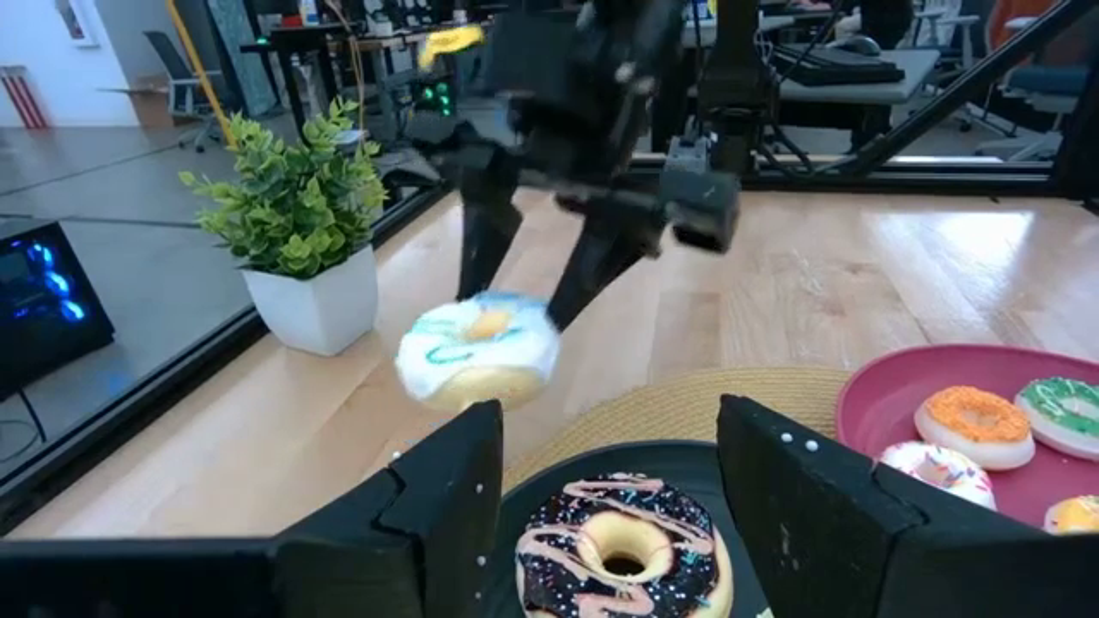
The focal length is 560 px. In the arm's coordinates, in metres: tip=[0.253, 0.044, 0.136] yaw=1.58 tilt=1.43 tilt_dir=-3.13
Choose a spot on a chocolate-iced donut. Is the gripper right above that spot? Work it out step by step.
Chocolate-iced donut: pixel (620, 522)
Going straight down, the gripper lands: below the picture
Error right in the picture ≈ 0.012 m
Error up in the picture ≈ 0.075 m
Picture right, in the arm's axes = (cos(yaw), sin(yaw)) = (cos(1.58), sin(1.58)) = (-0.009, 1.000)
Picture up, in the arm's axes = (-sin(yaw), cos(yaw)) = (-1.000, -0.009)
Move = error right * picture right + error up * picture up = 0.012 * (-0.009, 1.000) + 0.075 * (-1.000, -0.009) = (-0.075, 0.011) m
New position = tip + move = (0.253, 0.044) + (-0.075, 0.011) = (0.178, 0.055) m
Length of the move = sqrt((-0.075)^2 + 0.011^2) = 0.076 m
Lined up (within 0.02 m)? 0.076 >= 0.02, so no
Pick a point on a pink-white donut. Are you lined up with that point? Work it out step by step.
Pink-white donut: pixel (929, 462)
Going straight down, the gripper lands: below the picture
Error right in the picture ≈ 0.161 m
Error up in the picture ≈ 0.109 m
Picture right, in the arm's axes = (cos(yaw), sin(yaw)) = (cos(1.58), sin(1.58)) = (-0.009, 1.000)
Picture up, in the arm's axes = (-sin(yaw), cos(yaw)) = (-1.000, -0.009)
Move = error right * picture right + error up * picture up = 0.161 * (-0.009, 1.000) + 0.109 * (-1.000, -0.009) = (-0.110, 0.160) m
New position = tip + move = (0.253, 0.044) + (-0.110, 0.160) = (0.143, 0.204) m
Length of the move = sqrt((-0.110)^2 + 0.160^2) = 0.194 m
Lined up (within 0.02 m)? 0.194 >= 0.02, so no
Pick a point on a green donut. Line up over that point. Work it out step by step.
Green donut: pixel (1043, 393)
Going straight down, the gripper lands: below the picture
Error right in the picture ≈ 0.248 m
Error up in the picture ≈ 0.154 m
Picture right, in the arm's axes = (cos(yaw), sin(yaw)) = (cos(1.58), sin(1.58)) = (-0.009, 1.000)
Picture up, in the arm's axes = (-sin(yaw), cos(yaw)) = (-1.000, -0.009)
Move = error right * picture right + error up * picture up = 0.248 * (-0.009, 1.000) + 0.154 * (-1.000, -0.009) = (-0.156, 0.247) m
New position = tip + move = (0.253, 0.044) + (-0.156, 0.247) = (0.097, 0.291) m
Length of the move = sqrt((-0.156)^2 + 0.247^2) = 0.292 m
Lined up already (within 0.02 m)? 0.292 >= 0.02, so no
